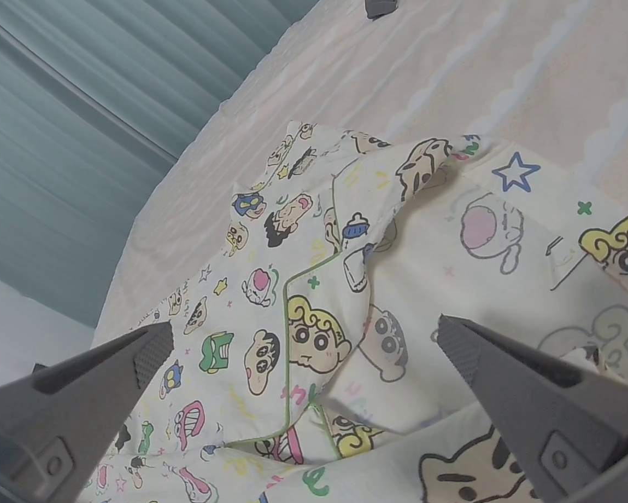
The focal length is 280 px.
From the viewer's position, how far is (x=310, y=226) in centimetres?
24.6

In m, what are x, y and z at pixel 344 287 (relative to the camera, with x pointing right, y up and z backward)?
(0.019, -0.022, -0.179)

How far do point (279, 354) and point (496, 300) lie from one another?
0.469 ft

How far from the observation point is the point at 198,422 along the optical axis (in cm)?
23.0

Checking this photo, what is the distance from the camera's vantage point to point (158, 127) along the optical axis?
1.260 metres

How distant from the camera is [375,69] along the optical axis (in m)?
0.297

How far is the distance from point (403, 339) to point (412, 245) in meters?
0.052

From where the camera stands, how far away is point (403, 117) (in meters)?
0.228

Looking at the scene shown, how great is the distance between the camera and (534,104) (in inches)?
5.55

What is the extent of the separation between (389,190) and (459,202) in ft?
0.141

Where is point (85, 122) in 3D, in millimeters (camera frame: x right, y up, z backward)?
(-1209, 614, -1104)

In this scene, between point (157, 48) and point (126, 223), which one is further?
point (126, 223)

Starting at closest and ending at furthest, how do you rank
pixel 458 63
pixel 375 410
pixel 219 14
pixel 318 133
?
pixel 375 410 < pixel 458 63 < pixel 318 133 < pixel 219 14

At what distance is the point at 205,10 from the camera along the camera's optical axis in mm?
978

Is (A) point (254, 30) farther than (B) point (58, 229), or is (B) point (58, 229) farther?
(B) point (58, 229)

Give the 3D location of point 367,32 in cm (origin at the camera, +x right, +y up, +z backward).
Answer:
(9.3, 34.9, -36.7)

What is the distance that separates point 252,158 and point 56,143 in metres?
1.510

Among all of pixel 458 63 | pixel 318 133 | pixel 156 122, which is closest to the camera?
pixel 458 63

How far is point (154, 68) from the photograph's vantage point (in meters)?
1.072

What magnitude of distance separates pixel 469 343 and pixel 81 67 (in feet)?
5.633

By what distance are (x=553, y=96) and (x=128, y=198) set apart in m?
1.822

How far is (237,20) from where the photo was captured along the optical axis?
105.7cm

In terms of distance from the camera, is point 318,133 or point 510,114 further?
point 318,133
